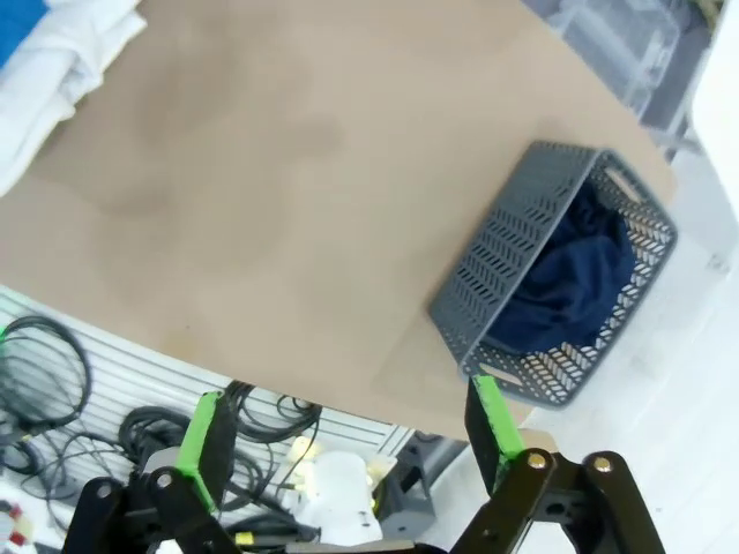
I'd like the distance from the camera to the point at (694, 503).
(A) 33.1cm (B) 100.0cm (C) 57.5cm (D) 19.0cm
(B)
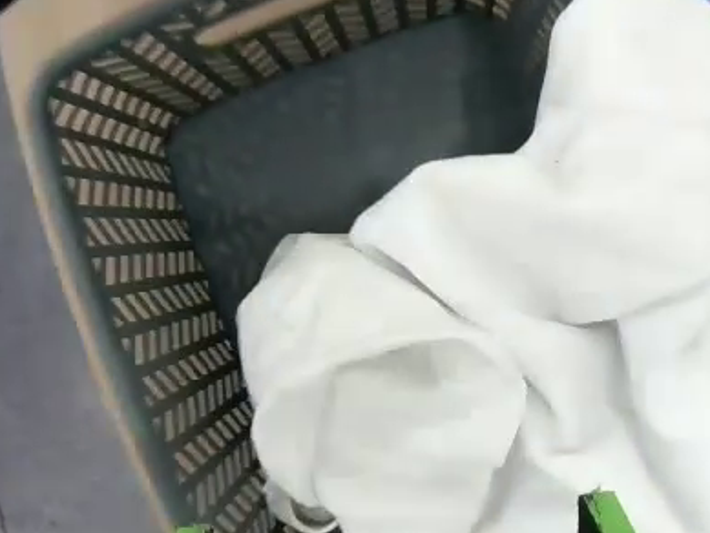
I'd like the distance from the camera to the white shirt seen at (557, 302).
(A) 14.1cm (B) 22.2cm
(B)
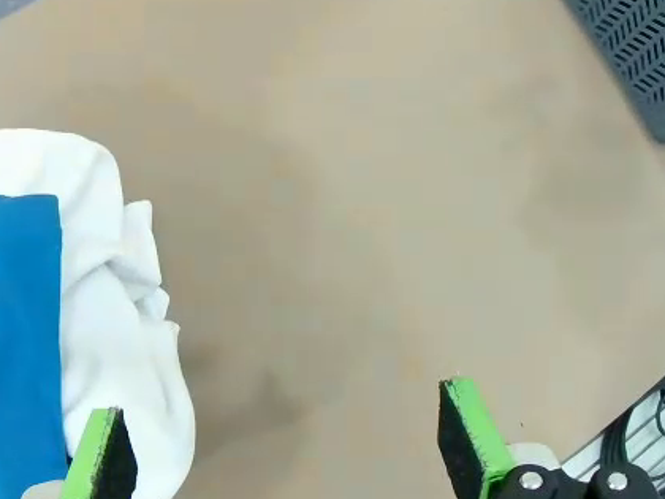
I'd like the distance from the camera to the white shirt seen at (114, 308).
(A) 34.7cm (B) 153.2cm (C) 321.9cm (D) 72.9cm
(A)
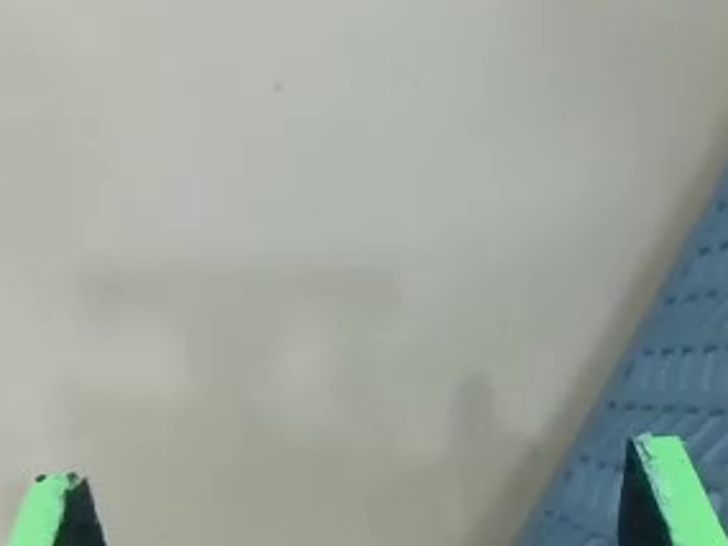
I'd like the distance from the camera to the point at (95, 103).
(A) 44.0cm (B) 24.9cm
(B)
